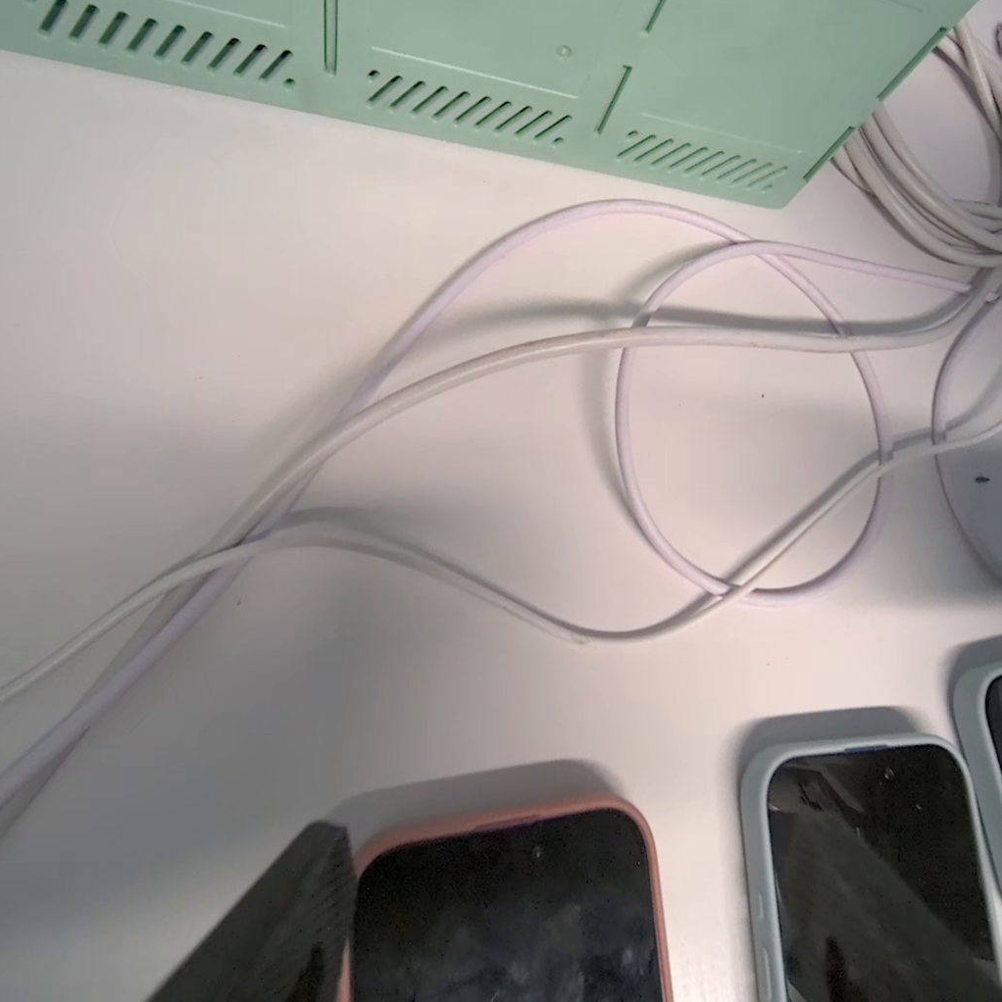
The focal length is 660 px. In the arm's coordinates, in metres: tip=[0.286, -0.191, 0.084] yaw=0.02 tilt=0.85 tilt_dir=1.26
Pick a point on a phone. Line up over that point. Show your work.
Phone: at (871, 914)
Going straight down, the gripper lands at: (467, 770)
Offset right in the image ~ 0.021 m
Offset up in the image ~ -0.003 m
Image right, in the arm's axes = (cos(yaw), sin(yaw)) = (cos(0.02), sin(0.02)) = (1.000, 0.020)
Image up, in the arm's axes = (-sin(yaw), cos(yaw)) = (-0.020, 1.000)
Move = offset right * image right + offset up * image up = 0.021 * (1.000, 0.020) + (-0.003) * (-0.020, 1.000) = (0.021, -0.003) m
Target = tip + move = (0.286, -0.191) + (0.021, -0.003) = (0.307, -0.194) m
Length of the move = sqrt(0.021**2 + (-0.003)**2) = 0.021 m
Lined up to begin with (within 0.02 m)? 0.021 >= 0.02, so no
